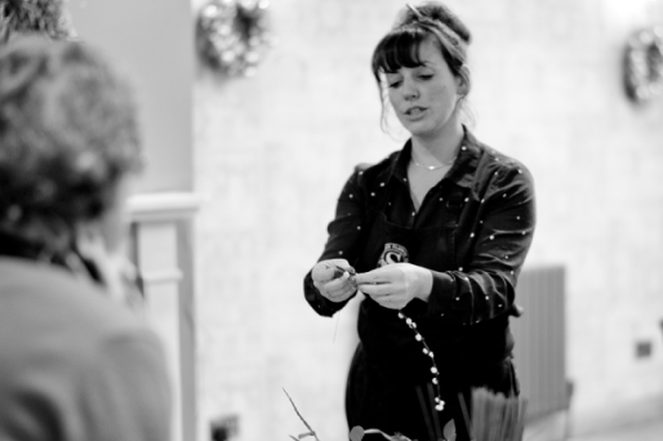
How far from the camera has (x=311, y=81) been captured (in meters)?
4.95

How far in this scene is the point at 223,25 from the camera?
14.8 ft

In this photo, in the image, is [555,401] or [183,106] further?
[555,401]

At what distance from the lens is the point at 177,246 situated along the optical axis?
433cm

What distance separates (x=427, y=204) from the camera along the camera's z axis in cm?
242

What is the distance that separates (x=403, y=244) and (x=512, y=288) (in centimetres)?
27

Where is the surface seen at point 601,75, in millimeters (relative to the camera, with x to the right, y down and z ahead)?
(1493, -803, 6200)

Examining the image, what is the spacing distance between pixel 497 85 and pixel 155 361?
4802 mm

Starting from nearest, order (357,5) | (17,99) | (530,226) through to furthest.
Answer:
(17,99) → (530,226) → (357,5)

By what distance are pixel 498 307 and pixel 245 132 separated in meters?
2.62

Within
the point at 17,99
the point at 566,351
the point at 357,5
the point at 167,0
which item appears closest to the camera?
the point at 17,99

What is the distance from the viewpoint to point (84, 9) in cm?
401

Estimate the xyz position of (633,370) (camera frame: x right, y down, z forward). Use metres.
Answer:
(1.76, 0.88, 6.52)

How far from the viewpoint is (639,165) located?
643cm

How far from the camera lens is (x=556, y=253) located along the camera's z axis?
6.02 meters

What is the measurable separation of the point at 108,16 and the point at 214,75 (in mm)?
620

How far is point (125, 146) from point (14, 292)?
17 centimetres

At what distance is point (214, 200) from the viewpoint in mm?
4663

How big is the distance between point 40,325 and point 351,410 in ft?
5.09

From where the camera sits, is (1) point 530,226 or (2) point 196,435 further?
(2) point 196,435

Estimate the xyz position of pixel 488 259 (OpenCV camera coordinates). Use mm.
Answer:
(323, 81, 2321)

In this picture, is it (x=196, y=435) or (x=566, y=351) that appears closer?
(x=196, y=435)

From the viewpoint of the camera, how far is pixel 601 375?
20.8ft
